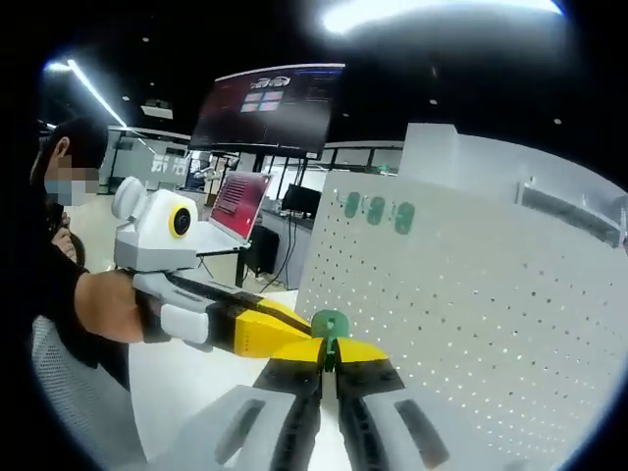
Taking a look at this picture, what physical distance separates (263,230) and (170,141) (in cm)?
468.9

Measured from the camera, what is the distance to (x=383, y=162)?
12.216 feet

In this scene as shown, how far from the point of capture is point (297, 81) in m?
0.524

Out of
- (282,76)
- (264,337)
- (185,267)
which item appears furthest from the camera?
(282,76)

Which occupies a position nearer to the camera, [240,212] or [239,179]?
[240,212]

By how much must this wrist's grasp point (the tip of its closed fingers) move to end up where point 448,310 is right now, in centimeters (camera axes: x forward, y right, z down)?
(9.5, 14.6, 3.4)

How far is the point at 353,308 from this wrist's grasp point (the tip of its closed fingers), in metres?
0.220

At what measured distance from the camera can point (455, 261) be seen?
0.732 ft

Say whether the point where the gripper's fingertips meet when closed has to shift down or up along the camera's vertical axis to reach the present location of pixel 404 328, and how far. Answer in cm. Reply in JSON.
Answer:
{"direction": "down", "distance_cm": 7.1}

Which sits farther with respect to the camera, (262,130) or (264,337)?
(262,130)

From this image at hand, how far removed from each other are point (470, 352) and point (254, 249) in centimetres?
256.6

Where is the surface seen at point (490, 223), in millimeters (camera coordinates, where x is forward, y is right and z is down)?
(191, 195, -21)

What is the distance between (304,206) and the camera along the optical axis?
2915 mm

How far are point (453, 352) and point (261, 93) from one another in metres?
0.843

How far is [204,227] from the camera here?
72.4 centimetres

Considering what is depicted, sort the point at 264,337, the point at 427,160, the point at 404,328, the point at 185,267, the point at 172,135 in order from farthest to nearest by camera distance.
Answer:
the point at 172,135
the point at 427,160
the point at 404,328
the point at 185,267
the point at 264,337

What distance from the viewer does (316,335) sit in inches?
4.96

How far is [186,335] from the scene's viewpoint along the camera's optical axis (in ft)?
0.307

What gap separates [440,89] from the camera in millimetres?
1689

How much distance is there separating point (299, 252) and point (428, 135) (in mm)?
2431

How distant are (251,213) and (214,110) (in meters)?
0.475

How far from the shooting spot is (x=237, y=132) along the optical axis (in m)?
0.594

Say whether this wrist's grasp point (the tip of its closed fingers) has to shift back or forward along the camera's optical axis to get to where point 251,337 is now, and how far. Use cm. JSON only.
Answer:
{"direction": "back", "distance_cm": 2.0}

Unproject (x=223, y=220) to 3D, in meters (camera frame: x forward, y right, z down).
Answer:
(0.744, -0.407, -0.082)

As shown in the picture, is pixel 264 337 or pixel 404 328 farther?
pixel 404 328

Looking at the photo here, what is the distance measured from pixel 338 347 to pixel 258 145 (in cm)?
63.8

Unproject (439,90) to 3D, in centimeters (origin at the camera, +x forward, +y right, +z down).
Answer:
(171.2, 133.7, -178.9)
